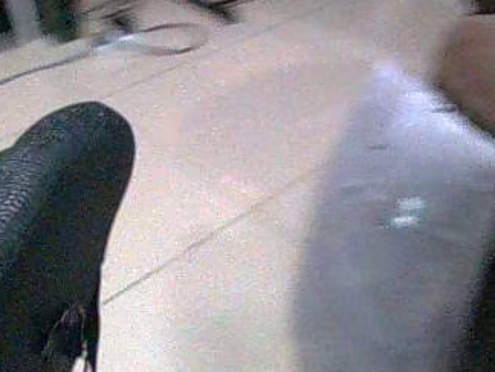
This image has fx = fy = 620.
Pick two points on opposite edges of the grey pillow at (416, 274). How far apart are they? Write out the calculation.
Physical span ≈ 19.5 cm
Endpoints: (308, 240), (476, 294)
Apparent span = √((476 - 308)² + (294 - 240)²) = 176 px
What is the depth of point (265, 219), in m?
1.043
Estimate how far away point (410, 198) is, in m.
0.581
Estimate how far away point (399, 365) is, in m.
0.625
